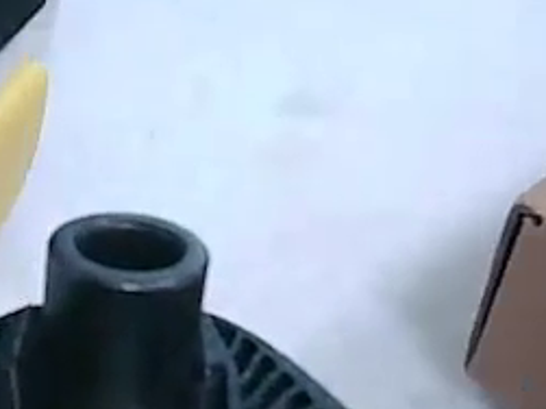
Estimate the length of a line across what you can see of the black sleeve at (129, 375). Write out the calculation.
True size ≈ 2.3 cm
Endpoints: (17, 371), (202, 378)
Apparent size = √((202 − 17)² + (378 − 371)²) = 185 px
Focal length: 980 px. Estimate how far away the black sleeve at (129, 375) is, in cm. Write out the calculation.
Depth = focal length × true size / apparent size = 980 × 2.3 / 185 = 12.2 cm
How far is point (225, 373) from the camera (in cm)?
11.7
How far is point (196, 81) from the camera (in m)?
0.326
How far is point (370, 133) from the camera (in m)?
0.299
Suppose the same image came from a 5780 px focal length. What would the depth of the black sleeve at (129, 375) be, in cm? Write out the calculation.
Depth = focal length × true size / apparent size = 5780 × 2.3 / 185 = 71.9 cm
